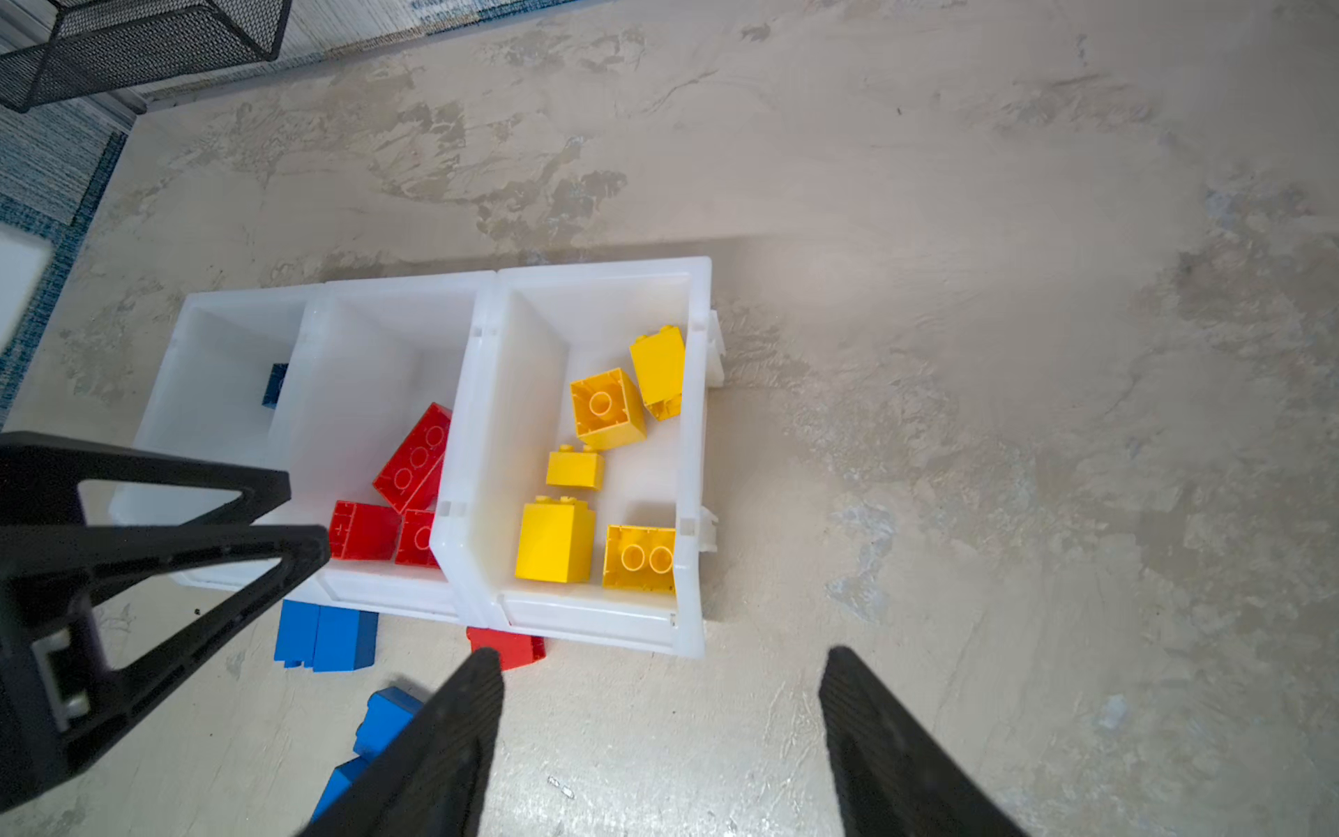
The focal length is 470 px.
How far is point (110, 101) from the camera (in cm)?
56.0
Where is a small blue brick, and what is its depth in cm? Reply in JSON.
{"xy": [392, 707], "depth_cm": 28.0}
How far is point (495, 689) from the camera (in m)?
0.092
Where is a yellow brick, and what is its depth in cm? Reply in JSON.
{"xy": [555, 521], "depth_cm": 26.2}
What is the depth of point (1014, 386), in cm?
25.8
